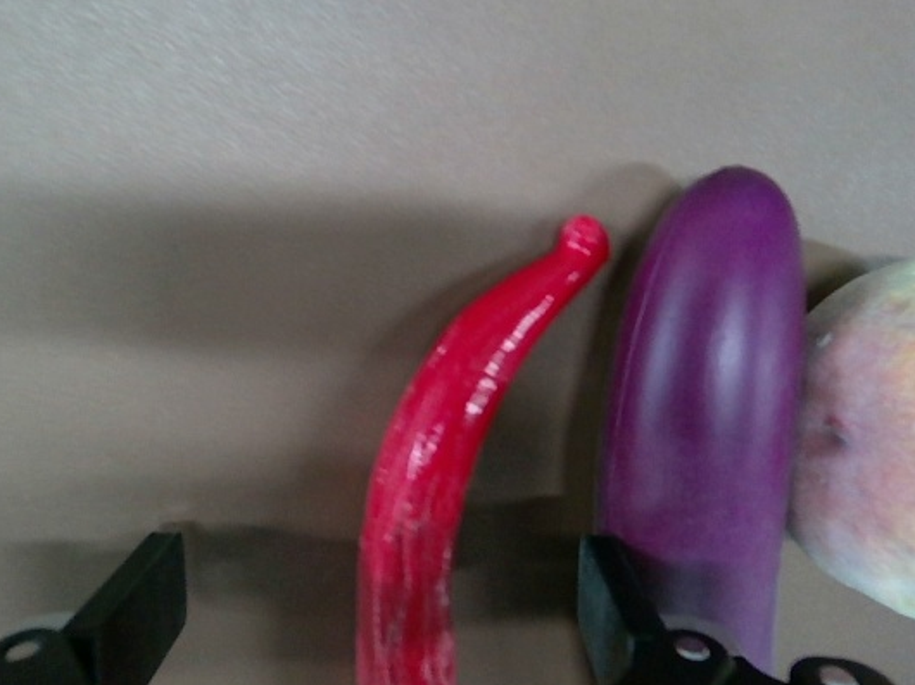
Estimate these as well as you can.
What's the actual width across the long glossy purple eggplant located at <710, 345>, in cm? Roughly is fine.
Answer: approx. 3 centimeters
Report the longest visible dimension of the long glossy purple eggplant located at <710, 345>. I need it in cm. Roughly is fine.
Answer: approx. 9 centimeters
